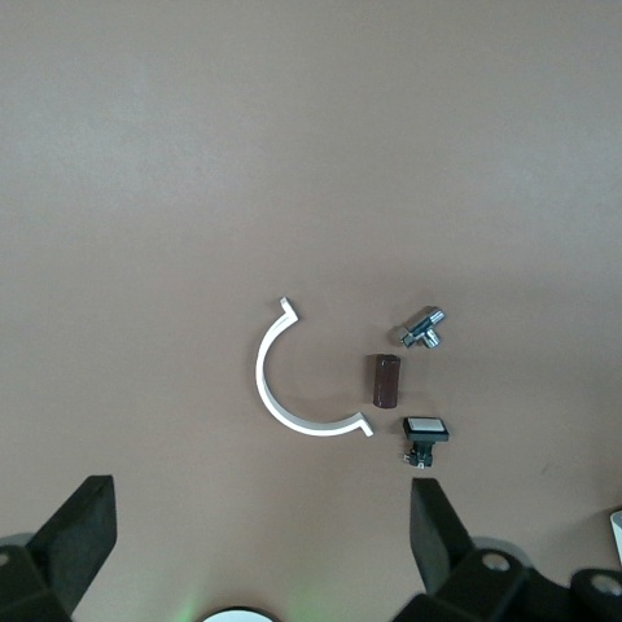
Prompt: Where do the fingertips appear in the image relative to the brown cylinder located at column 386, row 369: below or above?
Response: below

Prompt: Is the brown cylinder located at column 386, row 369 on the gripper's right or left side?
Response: right

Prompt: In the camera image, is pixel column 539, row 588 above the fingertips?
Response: no

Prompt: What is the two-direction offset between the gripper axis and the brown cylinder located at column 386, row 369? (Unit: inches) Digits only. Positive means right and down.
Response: (4.7, 1.5)

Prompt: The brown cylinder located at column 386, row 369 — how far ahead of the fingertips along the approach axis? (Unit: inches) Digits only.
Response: 17.0

